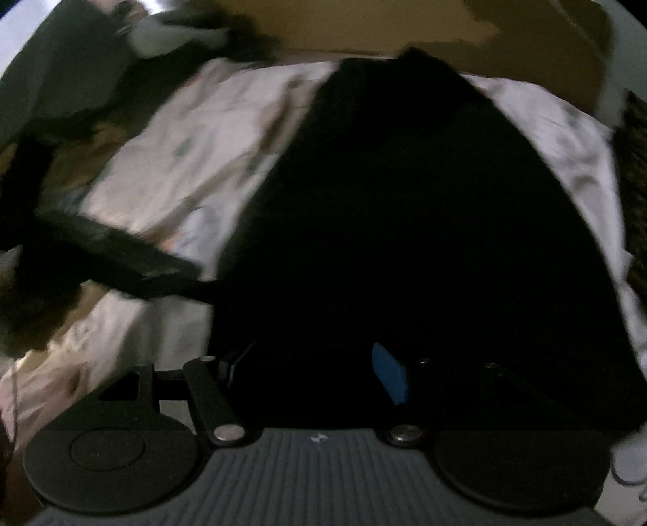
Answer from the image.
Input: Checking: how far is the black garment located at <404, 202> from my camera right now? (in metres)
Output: Approximately 0.25 metres.
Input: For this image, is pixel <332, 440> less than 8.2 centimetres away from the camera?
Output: Yep
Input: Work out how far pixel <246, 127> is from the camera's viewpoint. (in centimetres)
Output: About 40 centimetres from the camera.
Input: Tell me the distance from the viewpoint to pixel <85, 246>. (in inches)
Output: It's roughly 5 inches from the lens.
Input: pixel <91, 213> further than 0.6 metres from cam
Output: Nope
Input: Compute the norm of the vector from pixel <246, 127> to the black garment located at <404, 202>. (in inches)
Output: About 11 inches, straight-line.
